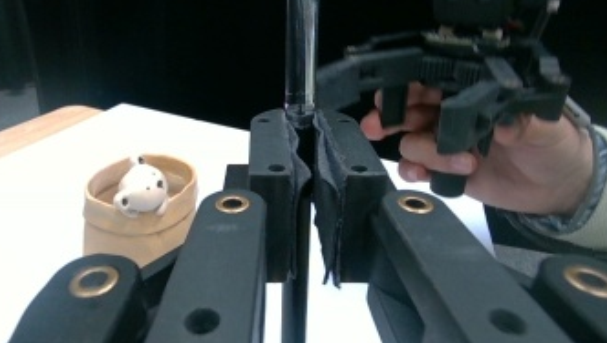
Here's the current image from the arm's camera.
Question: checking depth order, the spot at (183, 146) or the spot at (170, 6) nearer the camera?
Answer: spot at (183, 146)

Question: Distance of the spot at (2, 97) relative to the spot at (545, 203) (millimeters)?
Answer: 2941

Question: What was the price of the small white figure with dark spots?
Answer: The price cannot be determined from the photo.

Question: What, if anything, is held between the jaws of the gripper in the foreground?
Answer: The jaws appear to be holding a slender, dark, glossy rod in an upright position.

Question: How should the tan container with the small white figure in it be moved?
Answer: It should be kept upright and moved gently so that the white figure does not fall out.

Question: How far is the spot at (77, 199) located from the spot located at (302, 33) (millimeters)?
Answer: 347

